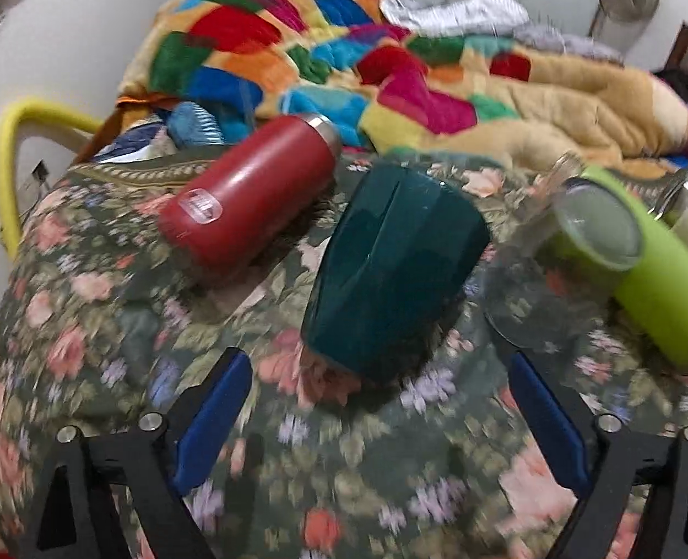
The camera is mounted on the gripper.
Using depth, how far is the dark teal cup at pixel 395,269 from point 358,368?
4.3 cm.
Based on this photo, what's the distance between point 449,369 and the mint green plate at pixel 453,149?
Not in the image.
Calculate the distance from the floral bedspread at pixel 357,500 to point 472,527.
6.0 cm.
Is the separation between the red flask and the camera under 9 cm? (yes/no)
No.
